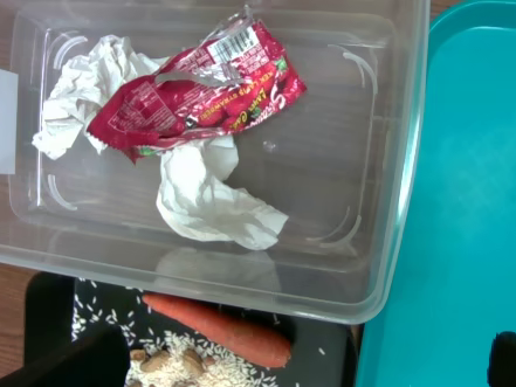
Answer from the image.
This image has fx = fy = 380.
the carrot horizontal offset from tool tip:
2.7 inches to the left
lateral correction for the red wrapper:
3.2 inches to the left
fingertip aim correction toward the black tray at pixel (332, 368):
0.7 inches to the right / 7.0 inches down
